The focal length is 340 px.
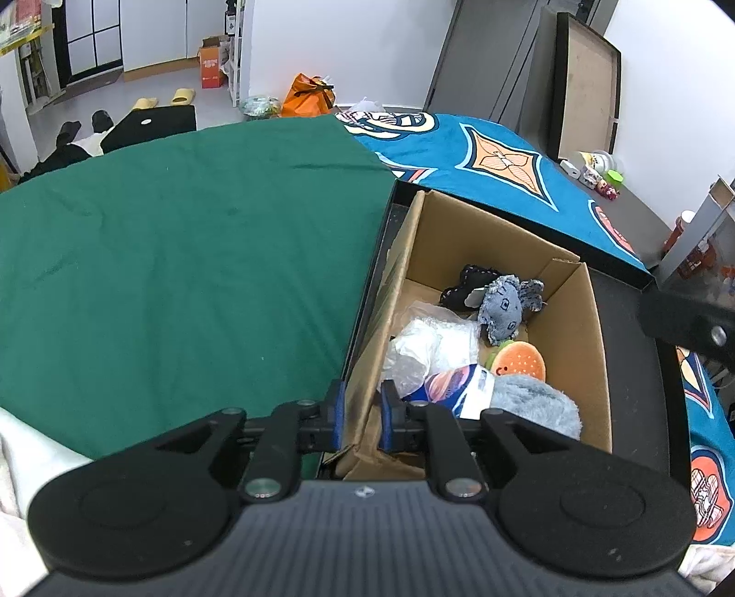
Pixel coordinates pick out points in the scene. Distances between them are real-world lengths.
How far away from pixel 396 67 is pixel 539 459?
174.1cm

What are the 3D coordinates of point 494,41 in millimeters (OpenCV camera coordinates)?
(556, -1116, 1044)

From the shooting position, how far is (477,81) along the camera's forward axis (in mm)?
1231

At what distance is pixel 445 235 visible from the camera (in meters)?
0.27

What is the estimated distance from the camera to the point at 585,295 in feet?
0.75

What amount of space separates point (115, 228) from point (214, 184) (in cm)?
13.7

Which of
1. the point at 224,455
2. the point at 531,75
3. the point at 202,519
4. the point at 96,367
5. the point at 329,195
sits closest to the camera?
the point at 202,519

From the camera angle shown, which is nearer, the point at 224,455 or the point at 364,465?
the point at 224,455

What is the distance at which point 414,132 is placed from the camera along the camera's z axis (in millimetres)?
539

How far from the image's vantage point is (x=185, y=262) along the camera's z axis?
308mm

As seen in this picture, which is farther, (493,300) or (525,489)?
(493,300)

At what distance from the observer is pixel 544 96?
637 mm

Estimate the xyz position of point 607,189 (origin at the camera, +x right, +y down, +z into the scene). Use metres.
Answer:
(0.611, -0.290, 0.656)

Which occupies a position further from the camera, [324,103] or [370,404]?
[324,103]

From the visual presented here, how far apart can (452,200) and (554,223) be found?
317 mm

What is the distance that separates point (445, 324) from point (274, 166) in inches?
12.62

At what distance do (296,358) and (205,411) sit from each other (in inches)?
3.35

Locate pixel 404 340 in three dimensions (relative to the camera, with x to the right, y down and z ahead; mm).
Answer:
(25, 21, 202)

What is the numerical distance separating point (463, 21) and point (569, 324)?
1.65m

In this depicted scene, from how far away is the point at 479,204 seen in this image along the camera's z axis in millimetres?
377

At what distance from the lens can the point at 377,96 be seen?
1.45 metres

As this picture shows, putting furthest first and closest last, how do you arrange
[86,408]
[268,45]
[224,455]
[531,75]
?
[268,45] > [531,75] > [86,408] > [224,455]

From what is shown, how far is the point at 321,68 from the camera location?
3.994ft
